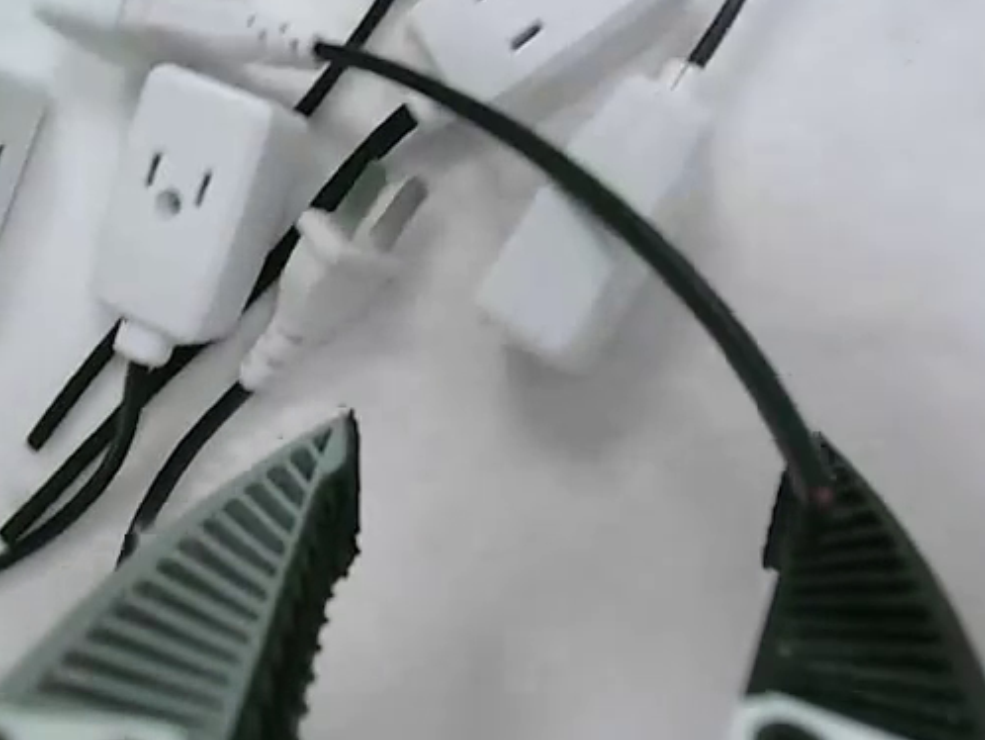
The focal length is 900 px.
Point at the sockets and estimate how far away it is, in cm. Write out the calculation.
Location: (182, 192)
Opposite edges: (166, 340), (236, 89)
Size in the image = sqrt((236 - 166)**2 + (340 - 89)**2) = 261 px
True size ~ 4.7 cm
Depth = focal length * true size / size in the image = 900 * 4.7 / 261 = 16.2 cm
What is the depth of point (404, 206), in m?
0.158
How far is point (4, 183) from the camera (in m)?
0.180
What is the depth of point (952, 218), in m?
0.146
